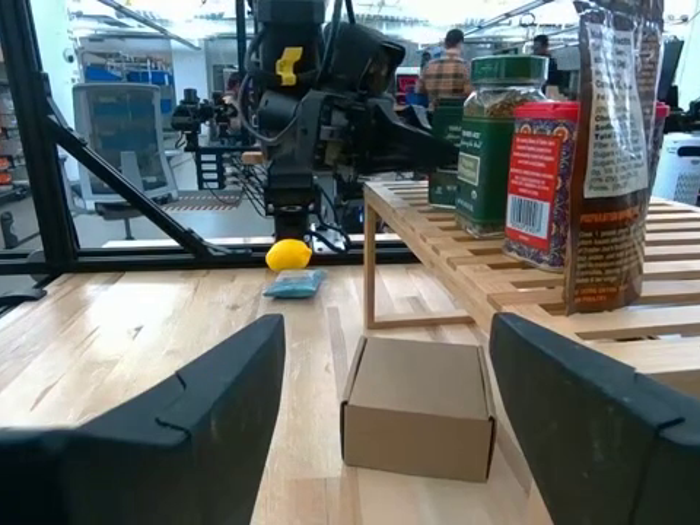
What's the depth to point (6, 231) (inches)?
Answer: 128.1
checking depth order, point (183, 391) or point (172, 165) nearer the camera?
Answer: point (183, 391)
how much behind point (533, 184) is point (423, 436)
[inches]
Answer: 3.3
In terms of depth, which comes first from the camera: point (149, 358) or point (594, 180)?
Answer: point (594, 180)
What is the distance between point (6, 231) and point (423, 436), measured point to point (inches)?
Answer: 150.8
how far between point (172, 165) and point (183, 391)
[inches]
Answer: 129.5
